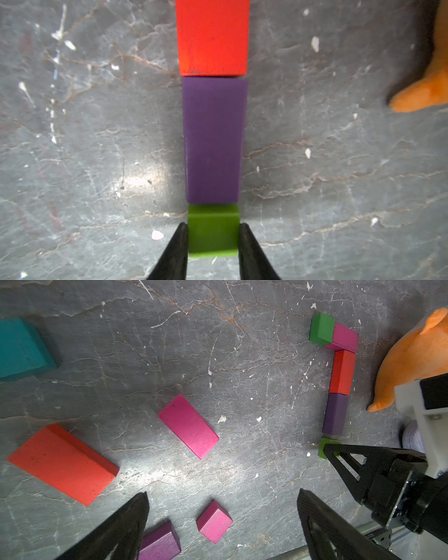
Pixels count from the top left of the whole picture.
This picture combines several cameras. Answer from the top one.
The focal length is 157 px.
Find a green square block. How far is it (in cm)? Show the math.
Pixel: (212, 230)
Endpoints: (213, 204), (214, 257)
Apparent size = √((214 − 213)² + (257 − 204)²) = 53 px
True size ≈ 2.8 cm
Depth = focal length × true size ÷ apparent size = 157 × 2.8 ÷ 53 = 8.3 cm
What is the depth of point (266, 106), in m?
0.09
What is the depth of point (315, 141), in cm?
9.6
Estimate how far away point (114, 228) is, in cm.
10.4
